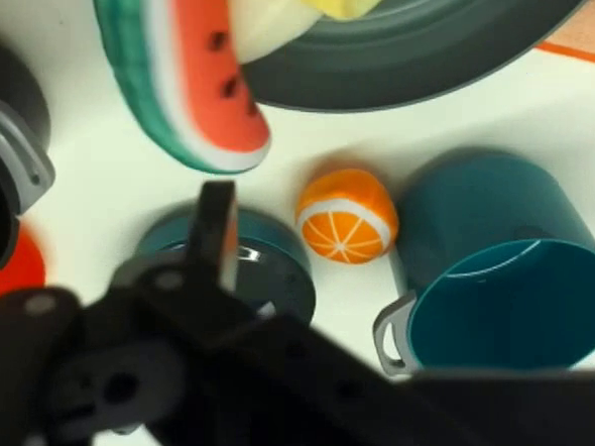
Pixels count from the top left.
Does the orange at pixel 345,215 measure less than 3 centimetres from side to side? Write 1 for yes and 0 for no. 0
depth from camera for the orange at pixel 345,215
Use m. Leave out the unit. 0.39
